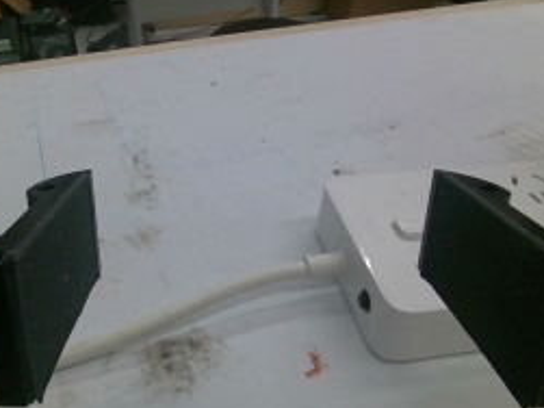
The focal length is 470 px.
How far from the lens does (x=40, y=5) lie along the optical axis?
2406 millimetres

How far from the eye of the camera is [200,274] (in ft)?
0.731

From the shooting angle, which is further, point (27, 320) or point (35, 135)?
point (35, 135)

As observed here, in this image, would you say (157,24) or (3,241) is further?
(157,24)

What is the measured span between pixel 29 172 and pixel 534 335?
282mm

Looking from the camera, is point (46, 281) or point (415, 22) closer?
point (46, 281)

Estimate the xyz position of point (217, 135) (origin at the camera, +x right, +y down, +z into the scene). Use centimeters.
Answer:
(-3.9, -4.8, 32.7)

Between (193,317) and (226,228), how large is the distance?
60mm

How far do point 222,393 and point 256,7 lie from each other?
6.617 feet

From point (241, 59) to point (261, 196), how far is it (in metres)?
0.215

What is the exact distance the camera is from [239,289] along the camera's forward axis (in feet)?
0.662

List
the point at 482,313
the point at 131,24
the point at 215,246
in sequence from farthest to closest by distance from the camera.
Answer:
1. the point at 131,24
2. the point at 215,246
3. the point at 482,313

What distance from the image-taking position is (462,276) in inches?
3.88

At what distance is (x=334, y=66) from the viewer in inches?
17.16

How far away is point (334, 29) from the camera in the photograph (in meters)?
0.519

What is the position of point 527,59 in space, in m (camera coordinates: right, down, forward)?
(0.237, -0.135, 0.464)

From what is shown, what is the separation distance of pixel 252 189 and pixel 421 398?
0.466 ft

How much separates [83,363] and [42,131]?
202 millimetres

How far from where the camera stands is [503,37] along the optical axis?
1.691 feet

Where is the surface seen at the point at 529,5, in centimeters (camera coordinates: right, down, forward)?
(32.1, -25.0, 62.2)

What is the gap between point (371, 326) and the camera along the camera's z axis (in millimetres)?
192

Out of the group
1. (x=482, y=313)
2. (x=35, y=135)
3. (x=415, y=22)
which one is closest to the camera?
(x=482, y=313)

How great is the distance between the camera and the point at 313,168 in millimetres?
300
